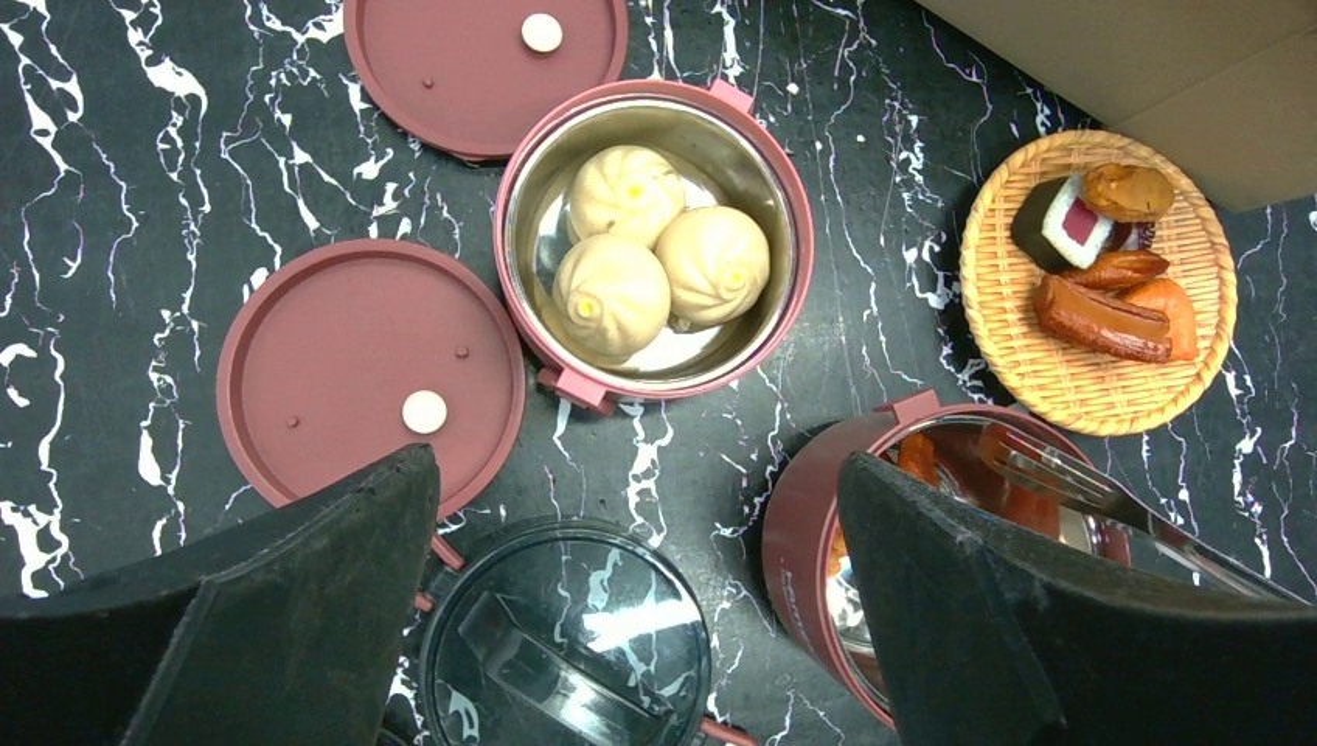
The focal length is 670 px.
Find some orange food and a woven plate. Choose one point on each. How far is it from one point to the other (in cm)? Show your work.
Orange food: pixel (1159, 294), depth ≈ 37.7 cm
Woven plate: pixel (1091, 392), depth ≈ 38.4 cm
Offset across the image ≈ 6.6 cm
Depth offset = 38.4 - 37.7 = 0.7 cm
Distance = √(offset across the image² + depth offset²) = √(6.6² + 0.7²) = 6.6 cm
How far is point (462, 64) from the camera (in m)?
0.352
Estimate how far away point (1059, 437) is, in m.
0.288
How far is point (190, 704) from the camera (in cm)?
6.9
